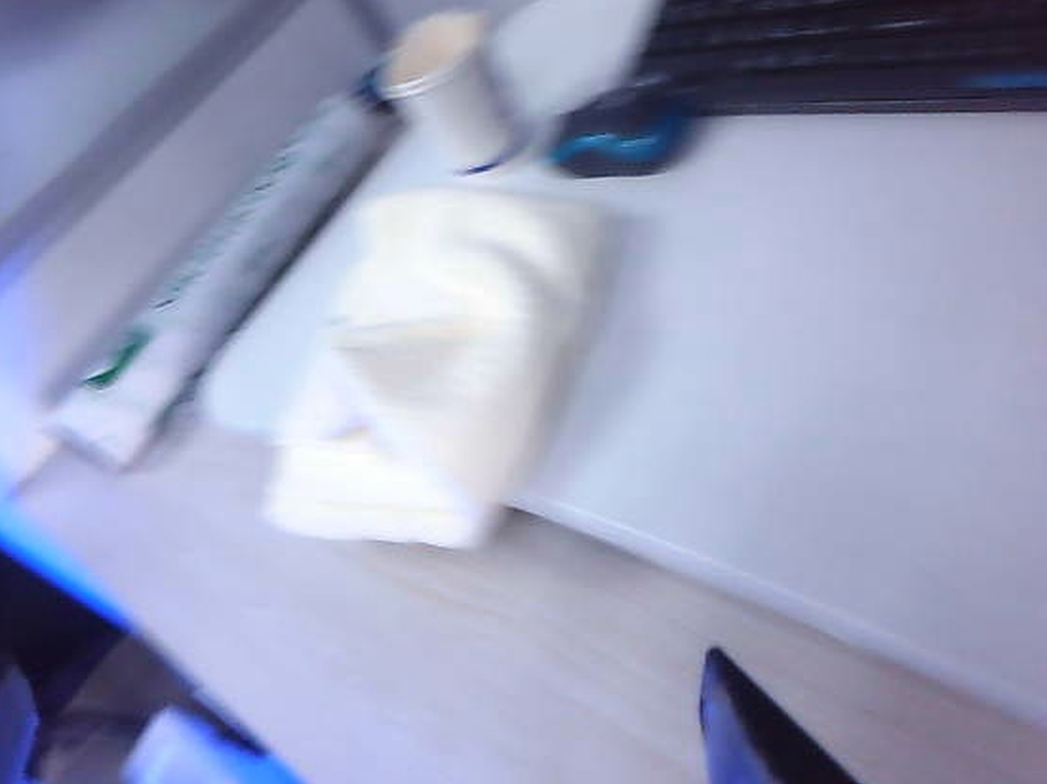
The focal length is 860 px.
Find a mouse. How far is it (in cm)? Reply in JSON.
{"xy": [631, 130], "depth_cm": 49.9}
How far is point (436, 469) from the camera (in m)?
0.394
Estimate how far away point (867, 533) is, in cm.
30.0
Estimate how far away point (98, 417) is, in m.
0.652
